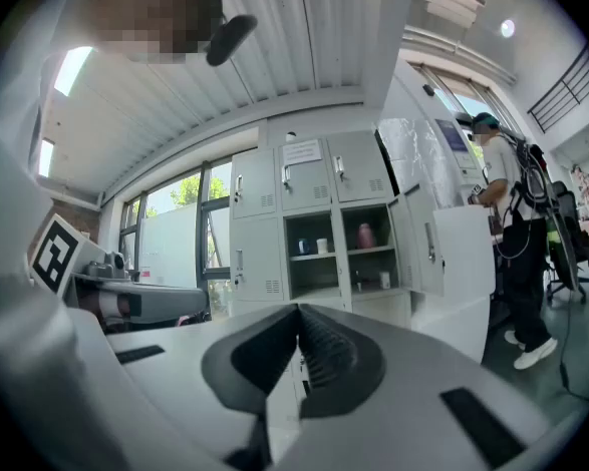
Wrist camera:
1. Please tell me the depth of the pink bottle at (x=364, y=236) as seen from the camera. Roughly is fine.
77 centimetres.
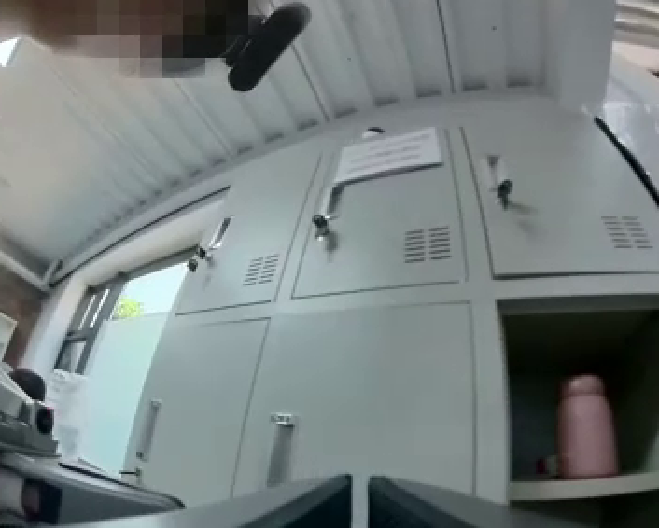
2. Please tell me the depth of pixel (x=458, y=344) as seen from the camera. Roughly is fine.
28 centimetres.
